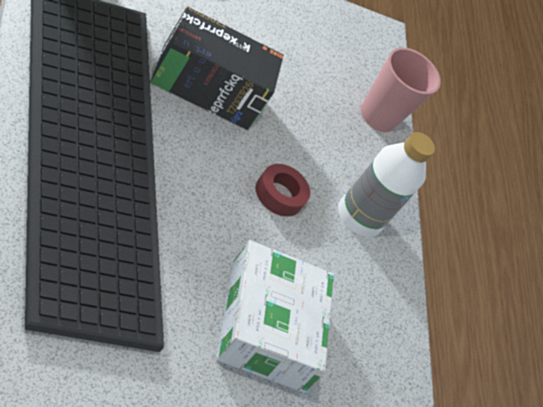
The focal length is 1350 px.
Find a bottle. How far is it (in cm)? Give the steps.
Location: (386, 186)
Edge pixels: (369, 166), (408, 199)
Size in the image = sqrt((408 - 369)^2 + (199 - 166)^2) = 51 px
Actual size: about 5.4 cm
Distance = focal length * actual size / size in the image = 1350 * 5.4 / 51 = 142.9 cm
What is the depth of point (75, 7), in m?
1.46
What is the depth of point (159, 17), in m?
1.53
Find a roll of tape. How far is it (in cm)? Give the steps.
Location: (276, 197)
Edge pixels: (261, 174), (303, 205)
Size in the image = sqrt((303 - 261)^2 + (205 - 174)^2) = 52 px
Actual size: about 5.6 cm
Distance = focal length * actual size / size in the image = 1350 * 5.6 / 52 = 145.4 cm
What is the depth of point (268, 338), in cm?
126.8
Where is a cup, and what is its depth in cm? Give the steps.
Location: (399, 89)
Edge pixels: (365, 120), (426, 59)
Size in the image = sqrt((426 - 365)^2 + (120 - 59)^2) = 86 px
Actual size: about 10.0 cm
Distance = focal length * actual size / size in the image = 1350 * 10.0 / 86 = 157.0 cm
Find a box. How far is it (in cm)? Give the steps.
Location: (217, 69)
Edge pixels: (165, 43), (272, 96)
Size in the image = sqrt((272 - 165)^2 + (96 - 43)^2) = 119 px
Actual size: about 12.8 cm
Distance = focal length * actual size / size in the image = 1350 * 12.8 / 119 = 145.2 cm
